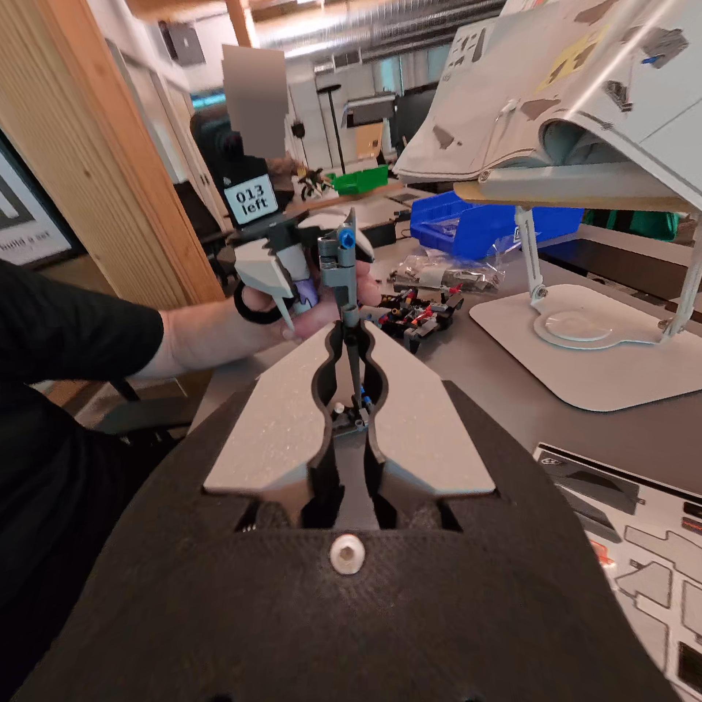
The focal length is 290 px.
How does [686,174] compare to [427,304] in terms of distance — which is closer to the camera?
[686,174]

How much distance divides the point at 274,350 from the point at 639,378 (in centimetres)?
42.2

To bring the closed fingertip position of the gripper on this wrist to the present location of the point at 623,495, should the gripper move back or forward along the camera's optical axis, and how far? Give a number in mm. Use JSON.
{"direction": "forward", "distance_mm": 43}

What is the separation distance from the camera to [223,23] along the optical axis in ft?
14.603

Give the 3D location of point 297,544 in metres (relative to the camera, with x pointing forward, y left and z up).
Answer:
(0.051, 0.009, -0.033)

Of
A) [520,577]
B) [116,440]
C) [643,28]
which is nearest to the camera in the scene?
[520,577]

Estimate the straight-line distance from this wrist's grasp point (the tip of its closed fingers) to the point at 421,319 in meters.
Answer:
0.221

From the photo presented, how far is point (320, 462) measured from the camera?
6.9 centimetres

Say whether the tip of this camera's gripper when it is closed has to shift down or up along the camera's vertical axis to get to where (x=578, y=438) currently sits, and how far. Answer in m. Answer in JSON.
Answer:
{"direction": "down", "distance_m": 0.086}

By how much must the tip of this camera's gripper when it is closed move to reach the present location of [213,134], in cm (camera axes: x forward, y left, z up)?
(6.0, 10.0, 14.1)

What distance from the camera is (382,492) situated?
7.6 centimetres

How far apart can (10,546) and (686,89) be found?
575 millimetres

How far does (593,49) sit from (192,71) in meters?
6.799

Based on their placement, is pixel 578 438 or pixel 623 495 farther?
pixel 578 438

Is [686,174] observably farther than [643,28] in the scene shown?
No

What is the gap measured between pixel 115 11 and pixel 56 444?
214.38 inches

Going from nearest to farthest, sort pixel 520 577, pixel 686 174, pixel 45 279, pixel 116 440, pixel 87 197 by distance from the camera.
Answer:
pixel 520 577
pixel 686 174
pixel 45 279
pixel 116 440
pixel 87 197

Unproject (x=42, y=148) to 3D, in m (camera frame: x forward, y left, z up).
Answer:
(0.544, 0.569, 0.373)

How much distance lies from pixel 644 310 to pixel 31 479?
0.673 metres

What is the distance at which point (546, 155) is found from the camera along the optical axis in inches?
9.89

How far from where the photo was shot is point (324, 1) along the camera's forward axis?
464.5 cm

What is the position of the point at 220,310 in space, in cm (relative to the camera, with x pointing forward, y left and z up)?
(38.2, 17.0, 5.2)

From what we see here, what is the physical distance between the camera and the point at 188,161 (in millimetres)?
4463

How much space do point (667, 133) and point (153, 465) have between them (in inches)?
25.04

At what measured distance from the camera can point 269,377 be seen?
0.310 ft

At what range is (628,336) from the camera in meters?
0.313

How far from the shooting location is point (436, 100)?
417 millimetres
